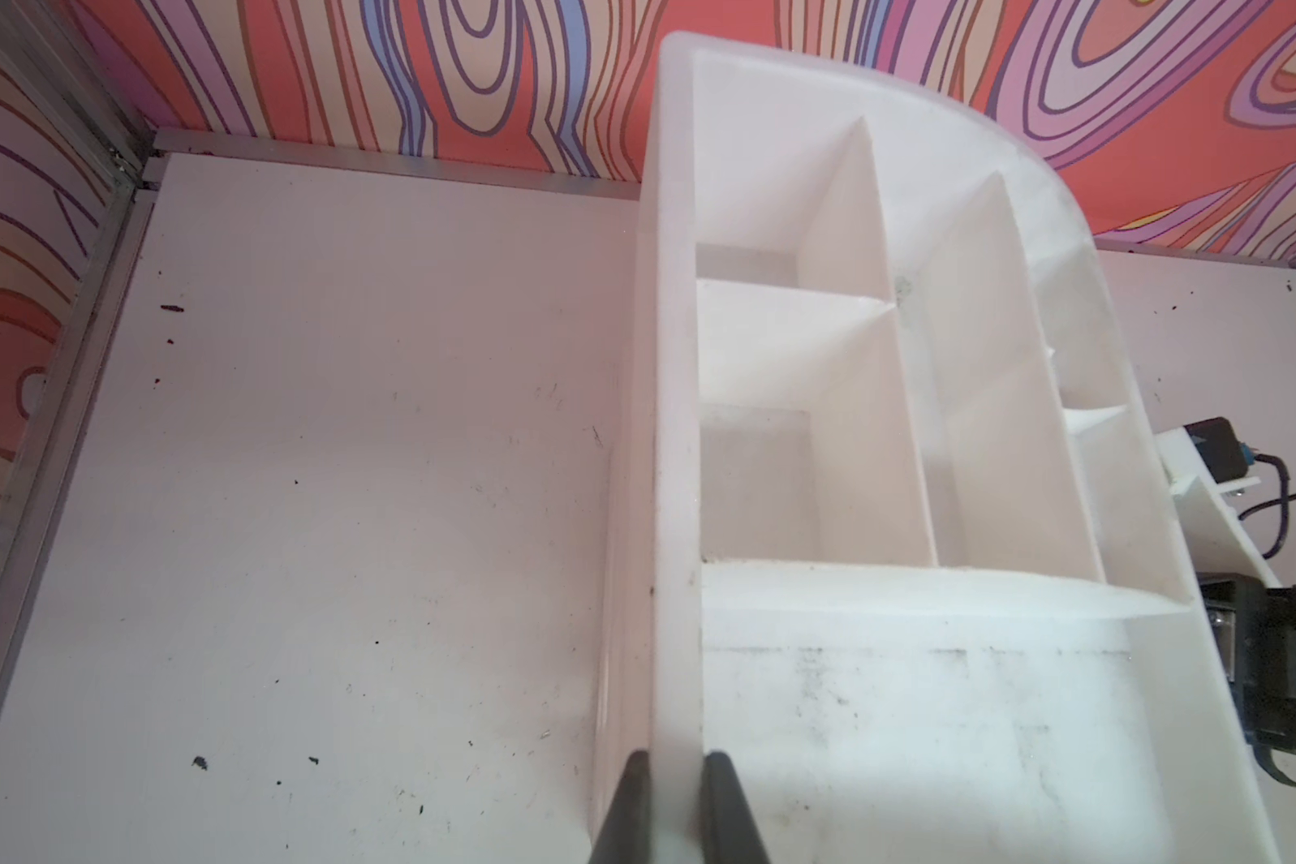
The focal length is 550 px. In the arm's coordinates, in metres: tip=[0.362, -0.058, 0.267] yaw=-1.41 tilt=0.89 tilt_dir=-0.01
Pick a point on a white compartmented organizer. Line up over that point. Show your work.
White compartmented organizer: at (906, 603)
Where the gripper would land: (675, 785)
Error right in the picture ≈ 0.071 m
Error up in the picture ≈ 0.037 m
Picture right, in the arm's axes = (cos(yaw), sin(yaw)) = (cos(-1.41), sin(-1.41)) = (0.160, -0.987)
Picture up, in the arm's axes = (-sin(yaw), cos(yaw)) = (0.987, 0.160)
Move = error right × picture right + error up × picture up = 0.071 × (0.160, -0.987) + 0.037 × (0.987, 0.160) = (0.048, -0.064) m
Target = tip + move = (0.362, -0.058) + (0.048, -0.064) = (0.410, -0.122) m
Length of the move = √(0.048² + (-0.064)²) = 0.080 m
Lined up already (within 0.02 m)? 0.080 ≥ 0.02, so no
